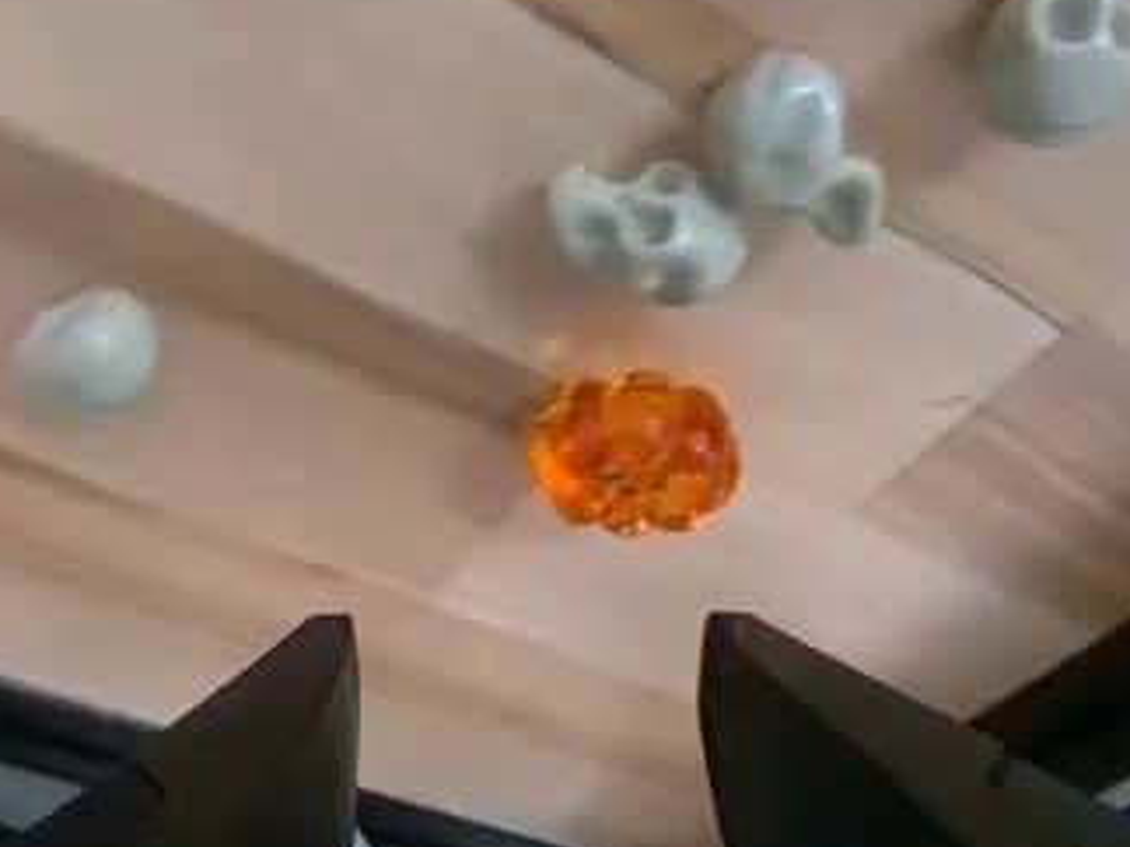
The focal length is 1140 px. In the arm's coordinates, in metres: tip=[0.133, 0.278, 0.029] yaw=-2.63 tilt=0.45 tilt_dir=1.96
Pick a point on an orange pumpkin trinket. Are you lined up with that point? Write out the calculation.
Orange pumpkin trinket: pixel (631, 449)
Going straight down, the gripper lands at: (547, 474)
Gap right in the image ≈ 0.008 m
Gap up in the image ≈ 0.005 m
Image right, in the arm's axes = (cos(yaw), sin(yaw)) = (cos(-2.63), sin(-2.63)) = (-0.872, -0.490)
Image up, in the arm's axes = (-sin(yaw), cos(yaw)) = (0.490, -0.872)
Move = gap right × image right + gap up × image up = 0.008 × (-0.872, -0.490) + 0.005 × (0.490, -0.872) = (-0.005, -0.008) m
New position = tip + move = (0.133, 0.278) + (-0.005, -0.008) = (0.128, 0.270) m
Distance to move = √((-0.005)² + (-0.008)²) = 0.009 m
Lined up (within 0.02 m)? 0.009 < 0.02, so yes
